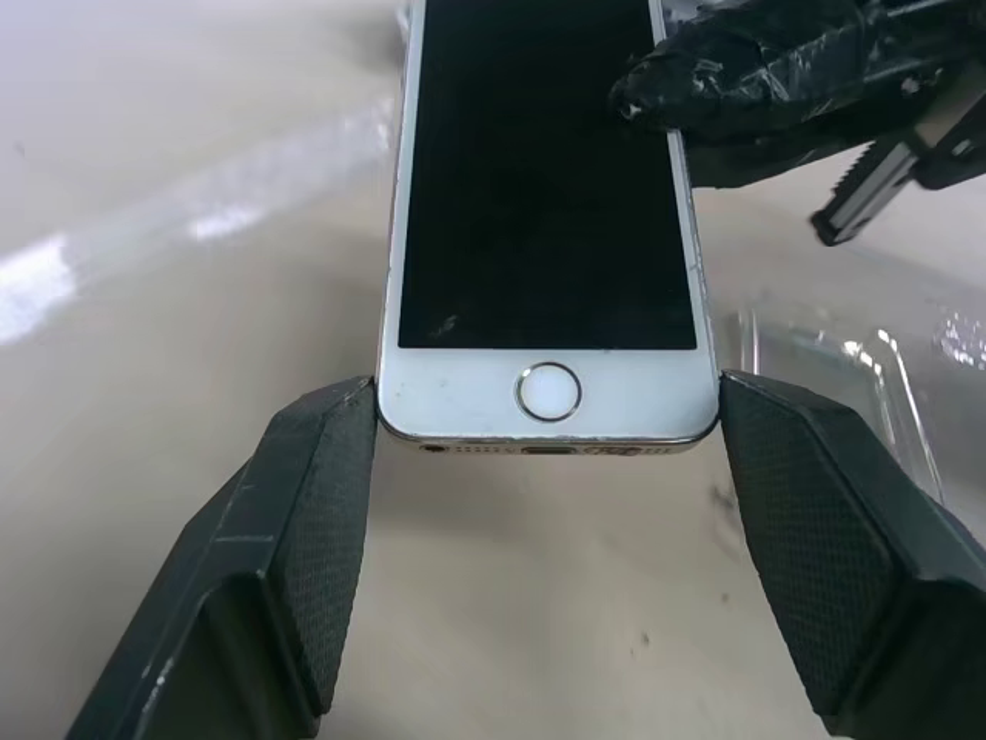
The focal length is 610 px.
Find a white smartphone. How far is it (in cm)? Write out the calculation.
Position in the image: (546, 316)
Endpoints: (393, 227), (694, 227)
Size in the image = 694 - 393 = 301 px
True size ≈ 5.6 cm
Depth = focal length * true size / size in the image = 610 * 5.6 / 301 = 11.3 cm
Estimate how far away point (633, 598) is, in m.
0.133
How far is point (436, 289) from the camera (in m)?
0.111
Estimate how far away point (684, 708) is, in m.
0.116
